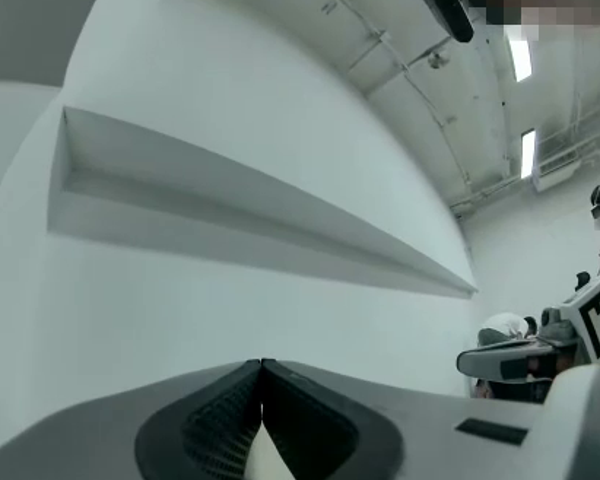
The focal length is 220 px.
> The white wall at (151, 321) or the long ledge at (254, 213): which one is farther away from the camera?
The more distant is the long ledge.
> The surface at (123, 206) or the surface at (340, 186): which one is farther away from the camera?
The more distant is the surface at (340, 186).
> The surface at (120, 276) or the surface at (317, 162): which one is farther away from the camera?
The more distant is the surface at (317, 162).
> The surface at (335, 199) or the surface at (102, 358): which one is farther away from the camera?
The more distant is the surface at (335, 199).
> Can you tell how far the surface at (196, 206) is from the camera?
Close to 46.2 cm.
> For the log: distance between the surface at (123, 206) and the white wall at (151, 321)?
Looks like 23.3 cm.
